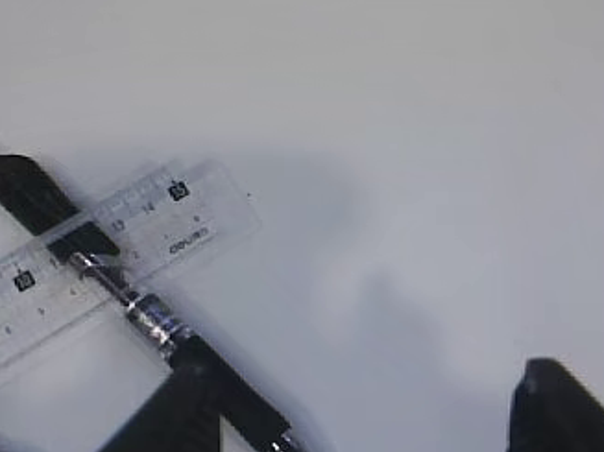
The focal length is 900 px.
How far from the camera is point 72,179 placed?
0.942ft

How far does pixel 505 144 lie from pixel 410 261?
0.049 meters

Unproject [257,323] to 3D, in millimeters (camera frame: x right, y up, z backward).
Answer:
(-13, -28, -266)

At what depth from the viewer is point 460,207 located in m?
0.274

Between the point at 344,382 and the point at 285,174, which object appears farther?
the point at 285,174

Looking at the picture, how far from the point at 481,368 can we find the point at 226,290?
0.078 metres

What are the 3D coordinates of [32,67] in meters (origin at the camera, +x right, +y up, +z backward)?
(-0.087, 0.052, -0.302)

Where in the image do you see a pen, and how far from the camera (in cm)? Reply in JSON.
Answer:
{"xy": [143, 316], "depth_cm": 26.0}

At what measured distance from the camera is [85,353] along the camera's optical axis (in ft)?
0.877

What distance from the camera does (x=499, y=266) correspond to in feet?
0.875

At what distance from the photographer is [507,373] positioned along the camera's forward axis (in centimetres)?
25.6

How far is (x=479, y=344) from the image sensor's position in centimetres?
25.9

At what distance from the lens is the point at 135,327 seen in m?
0.263

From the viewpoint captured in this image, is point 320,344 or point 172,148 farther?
point 172,148

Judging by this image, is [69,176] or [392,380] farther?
[69,176]

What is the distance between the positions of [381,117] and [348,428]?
3.86 inches

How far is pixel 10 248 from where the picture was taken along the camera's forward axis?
11.05 inches

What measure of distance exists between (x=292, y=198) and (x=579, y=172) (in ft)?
0.293
